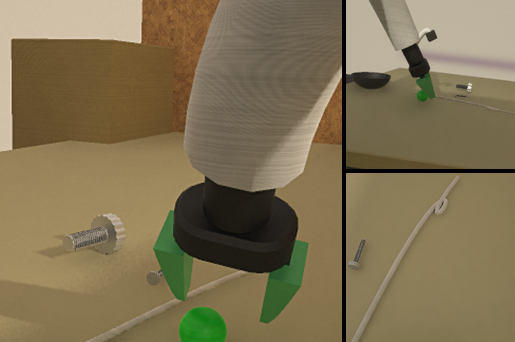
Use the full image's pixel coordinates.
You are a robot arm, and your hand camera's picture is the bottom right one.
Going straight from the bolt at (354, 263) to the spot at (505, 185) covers 243 mm.
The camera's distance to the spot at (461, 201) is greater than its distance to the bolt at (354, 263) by 51 mm.
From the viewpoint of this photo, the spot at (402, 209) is 290 mm away.
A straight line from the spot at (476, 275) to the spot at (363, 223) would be 188 mm long.
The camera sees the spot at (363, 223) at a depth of 285 mm.
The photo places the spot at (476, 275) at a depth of 208 mm.
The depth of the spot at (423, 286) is 209 mm.
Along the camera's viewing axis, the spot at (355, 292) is 219 mm out.
